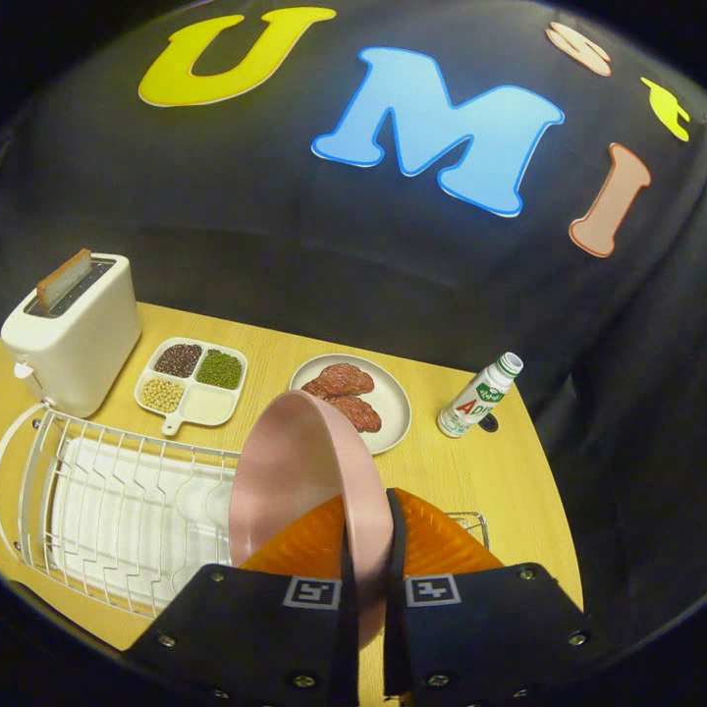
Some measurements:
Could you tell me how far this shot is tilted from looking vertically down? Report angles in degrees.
50 degrees
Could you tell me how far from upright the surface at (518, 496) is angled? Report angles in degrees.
90 degrees
